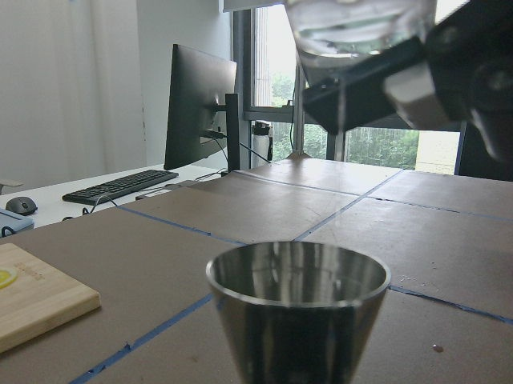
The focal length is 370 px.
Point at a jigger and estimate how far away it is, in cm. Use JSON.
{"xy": [280, 324], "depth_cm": 16.1}
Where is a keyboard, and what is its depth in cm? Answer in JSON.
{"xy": [120, 187], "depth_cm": 127.4}
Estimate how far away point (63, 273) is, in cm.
46.5
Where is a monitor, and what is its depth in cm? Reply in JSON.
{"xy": [202, 76], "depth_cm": 106.2}
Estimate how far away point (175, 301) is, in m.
0.440
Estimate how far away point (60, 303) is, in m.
0.400
